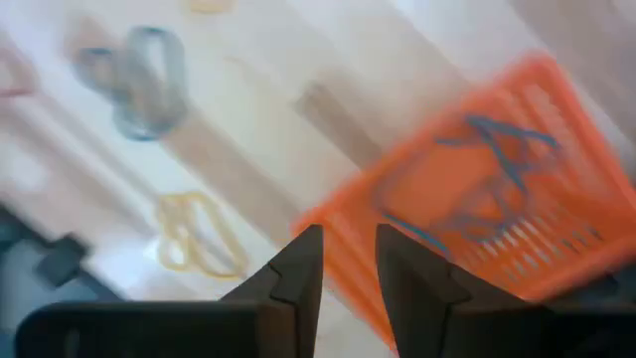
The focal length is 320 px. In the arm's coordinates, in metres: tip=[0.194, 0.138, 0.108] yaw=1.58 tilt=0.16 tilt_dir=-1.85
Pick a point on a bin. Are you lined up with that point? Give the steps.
Bin: at (517, 229)
Going straight down, the gripper lands at: (363, 154)
Offset right in the picture ≈ 0.108 m
Offset up in the picture ≈ -0.048 m
Picture right, in the arm's axes = (cos(yaw), sin(yaw)) = (cos(1.58), sin(1.58)) = (-0.009, 1.000)
Picture up, in the arm's axes = (-sin(yaw), cos(yaw)) = (-1.000, -0.009)
Move = offset right · picture right + offset up · picture up = 0.108 · (-0.009, 1.000) + (-0.048) · (-1.000, -0.009) = (0.047, 0.108) m
New position = tip + move = (0.194, 0.138) + (0.047, 0.108) = (0.241, 0.246) m
Distance to move = √(0.047² + 0.108²) = 0.118 m
Lined up (within 0.02 m)? 0.118 ≥ 0.02, so no
